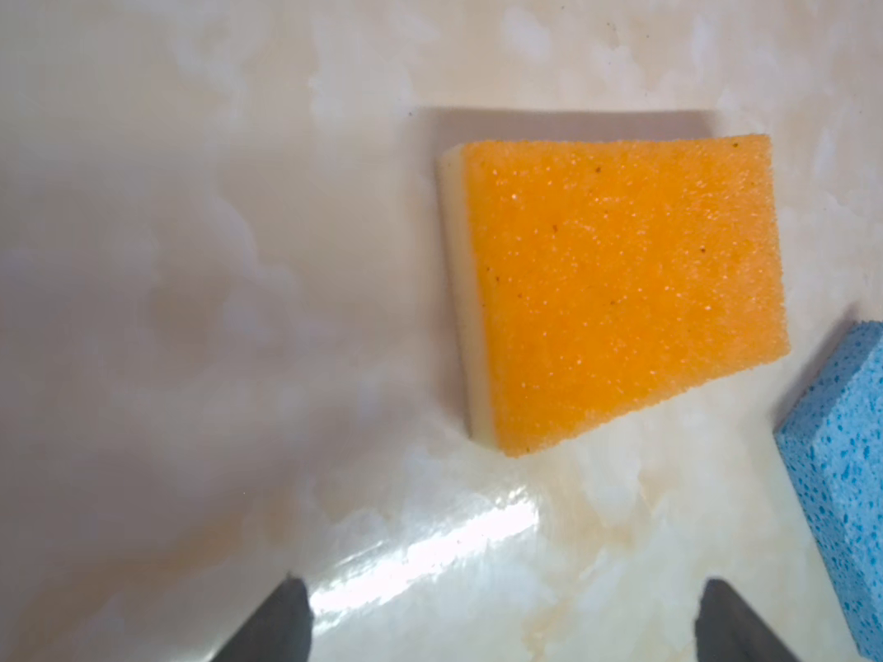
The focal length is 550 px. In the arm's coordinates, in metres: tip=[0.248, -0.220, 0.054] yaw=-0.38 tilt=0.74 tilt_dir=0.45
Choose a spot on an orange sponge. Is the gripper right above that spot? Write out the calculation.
Orange sponge: pixel (616, 272)
Where the gripper would land: (389, 529)
Offset right in the picture ≈ 0.055 m
Offset up in the picture ≈ 0.060 m
Picture right, in the arm's axes = (cos(yaw), sin(yaw)) = (cos(-0.38), sin(-0.38)) = (0.929, -0.371)
Picture up, in the arm's axes = (-sin(yaw), cos(yaw)) = (0.371, 0.929)
Move = offset right × picture right + offset up × picture up = 0.055 × (0.929, -0.371) + 0.060 × (0.371, 0.929) = (0.073, 0.035) m
Goal = tip + move = (0.248, -0.220) + (0.073, 0.035) = (0.321, -0.185) m
Length of the move = √(0.073² + 0.035²) = 0.081 m
Lined up (within 0.02 m)? 0.081 ≥ 0.02, so no
